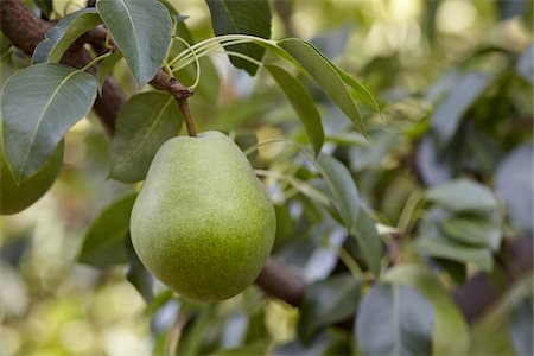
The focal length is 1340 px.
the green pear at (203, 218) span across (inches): 2.8
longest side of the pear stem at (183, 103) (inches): 1.3
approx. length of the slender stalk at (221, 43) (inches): 2.3
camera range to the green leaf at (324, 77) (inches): 27.1
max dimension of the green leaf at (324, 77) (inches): 2.5
